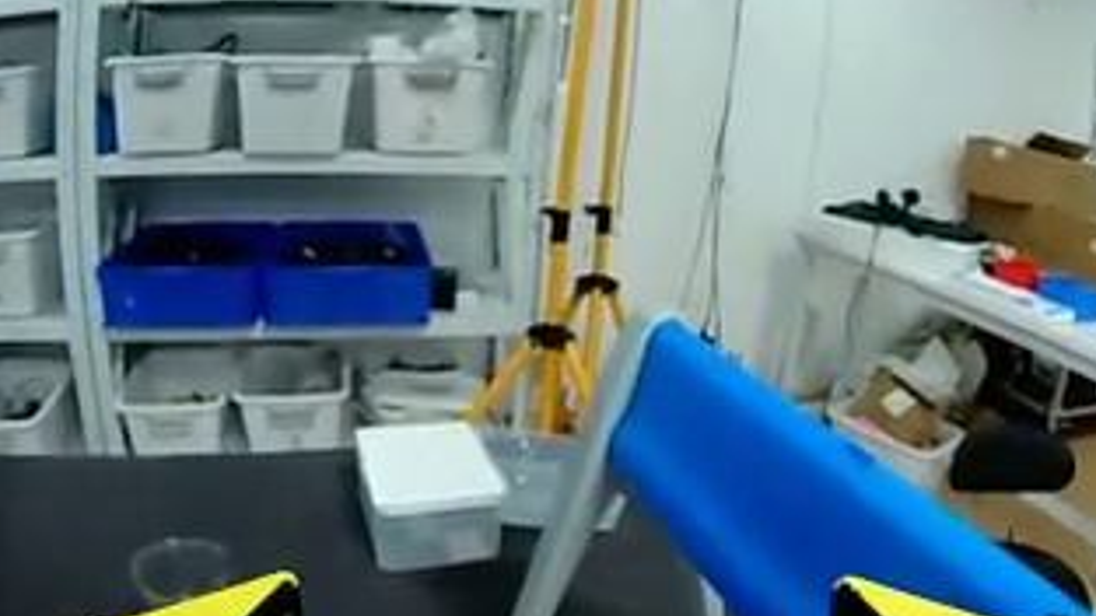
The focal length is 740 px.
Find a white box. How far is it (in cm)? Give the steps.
Location: (428, 481)
Opposite edges: (362, 497), (502, 497)
Apparent size = 502 - 362 = 140 px
Real size ~ 10.7 cm
Depth = focal length * real size / apparent size = 740 * 10.7 / 140 = 56.6 cm
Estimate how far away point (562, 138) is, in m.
1.775
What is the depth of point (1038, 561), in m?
1.221
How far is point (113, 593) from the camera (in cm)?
45.9
